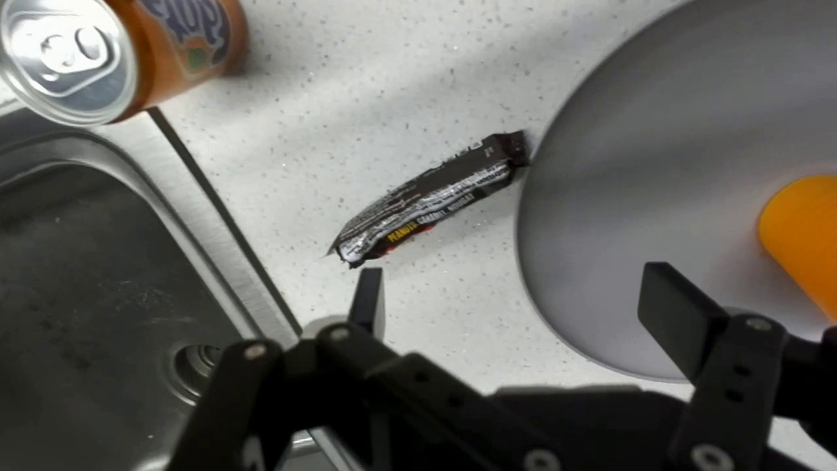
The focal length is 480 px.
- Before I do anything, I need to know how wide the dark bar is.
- 3.0 cm
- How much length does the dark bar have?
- 13.4 cm
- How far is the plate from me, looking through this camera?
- 30.1 cm
